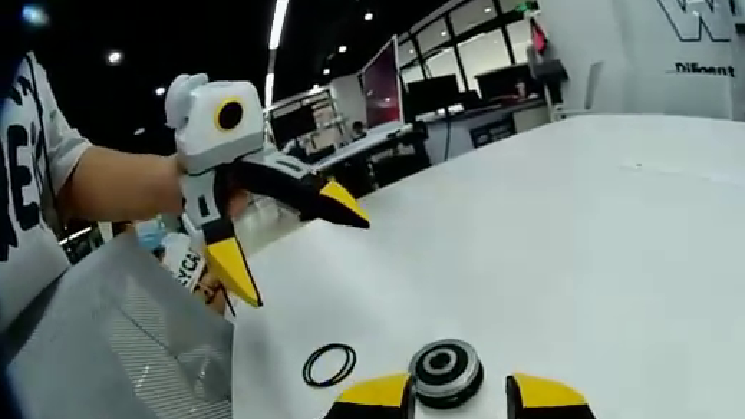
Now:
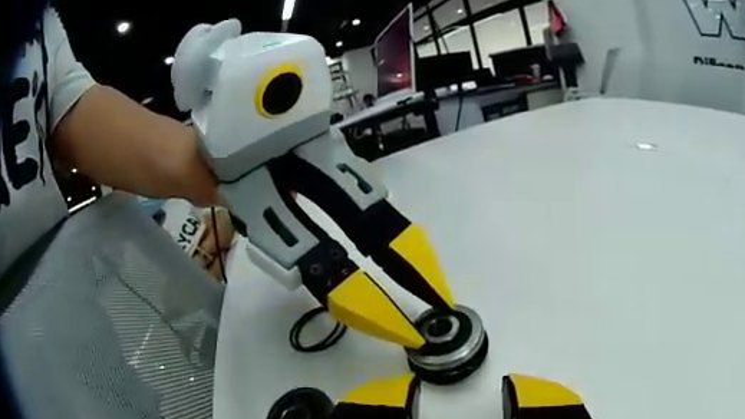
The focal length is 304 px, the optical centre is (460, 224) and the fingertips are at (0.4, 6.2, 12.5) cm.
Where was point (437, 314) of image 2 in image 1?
[436, 348]
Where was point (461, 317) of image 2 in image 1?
[458, 351]
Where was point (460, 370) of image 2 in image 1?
[458, 396]
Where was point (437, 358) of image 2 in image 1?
[436, 386]
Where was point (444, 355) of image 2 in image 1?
[443, 384]
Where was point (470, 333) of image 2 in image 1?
[466, 364]
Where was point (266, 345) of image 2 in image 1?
[280, 381]
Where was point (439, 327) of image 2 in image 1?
[439, 360]
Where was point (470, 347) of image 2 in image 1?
[467, 376]
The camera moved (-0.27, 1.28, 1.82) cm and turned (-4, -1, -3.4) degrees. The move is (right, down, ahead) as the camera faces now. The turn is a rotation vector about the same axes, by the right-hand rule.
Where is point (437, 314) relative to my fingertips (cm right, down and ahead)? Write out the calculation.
Same point in image 1: (436, 348)
Lens distortion: small
Corrected for the turn = (436, 348) rotated by (4, 1, 3.4) degrees = (435, 322)
Parallax in y = 322 − 314 = 8 px, too small to triangulate
Estimated depth ≈ 15.2 cm
Right of the camera ≈ -1.2 cm
Down from the camera ≈ 4.7 cm
From the fingertips = (right, down, depth) − fingertips = (-1.2, 4.7, 15.2) − (0.4, 6.2, 12.5) = (-1.6, -1.5, 2.7) cm
Between the fingers? no
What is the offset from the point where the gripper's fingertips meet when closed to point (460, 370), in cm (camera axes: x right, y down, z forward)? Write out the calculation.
Same point in image 1: (458, 396)
Lens distortion: too large to triangulate
Estimated depth ≈ 13.0 cm
Right of the camera ≈ 0.0 cm
Down from the camera ≈ 6.8 cm
From the fingertips = (right, down, depth) − fingertips = (0.0, 6.8, 13.0) − (0.4, 6.2, 12.5) = (-0.4, 0.6, 0.5) cm
Between the fingers? yes
